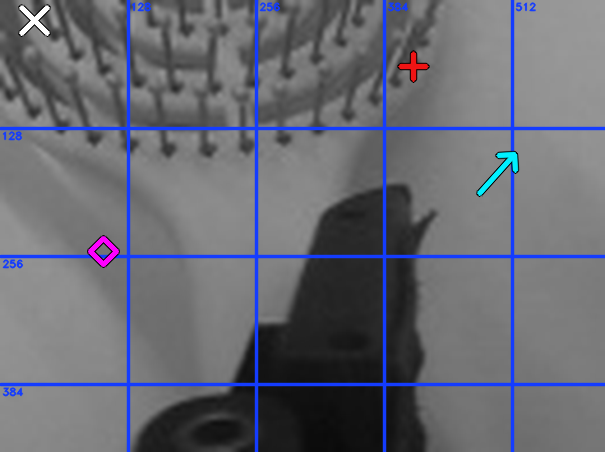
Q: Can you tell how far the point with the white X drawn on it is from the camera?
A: around 137 mm
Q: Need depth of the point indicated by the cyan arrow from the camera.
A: around 155 mm
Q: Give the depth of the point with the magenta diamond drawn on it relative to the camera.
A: around 147 mm
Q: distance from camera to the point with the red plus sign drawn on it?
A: around 129 mm
